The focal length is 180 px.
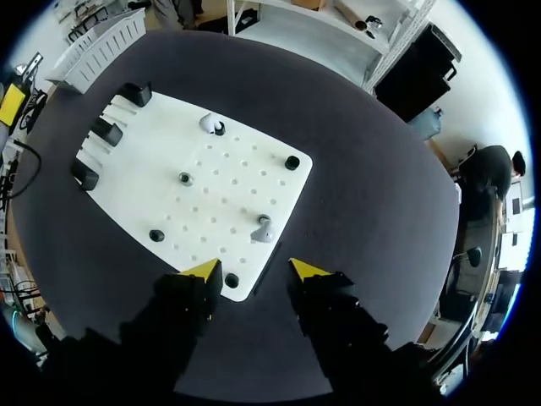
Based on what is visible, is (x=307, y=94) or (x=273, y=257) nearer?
(x=273, y=257)

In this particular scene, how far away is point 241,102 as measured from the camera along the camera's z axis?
19.0cm

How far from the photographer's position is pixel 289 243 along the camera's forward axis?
16.6 centimetres

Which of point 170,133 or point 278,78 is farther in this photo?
point 278,78

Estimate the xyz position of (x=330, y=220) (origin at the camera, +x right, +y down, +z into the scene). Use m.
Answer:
(0.073, 0.024, 0.174)

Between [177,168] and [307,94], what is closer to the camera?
[177,168]

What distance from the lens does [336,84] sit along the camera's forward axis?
21.3 centimetres

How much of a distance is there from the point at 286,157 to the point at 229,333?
19.3 centimetres

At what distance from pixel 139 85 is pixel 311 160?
0.274 metres

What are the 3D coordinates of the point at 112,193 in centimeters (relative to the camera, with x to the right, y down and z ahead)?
(-16.7, -0.5, 15.2)

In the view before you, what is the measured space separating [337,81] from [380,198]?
7.28 inches

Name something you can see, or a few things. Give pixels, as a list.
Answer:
- pale earbud (263,231)

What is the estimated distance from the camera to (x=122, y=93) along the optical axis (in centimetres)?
15.5

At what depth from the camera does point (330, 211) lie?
175 millimetres

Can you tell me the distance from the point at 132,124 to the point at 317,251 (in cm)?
26.1

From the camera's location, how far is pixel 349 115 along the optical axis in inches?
7.96

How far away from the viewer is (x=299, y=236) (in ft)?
0.551

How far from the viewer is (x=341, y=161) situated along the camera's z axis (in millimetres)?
187
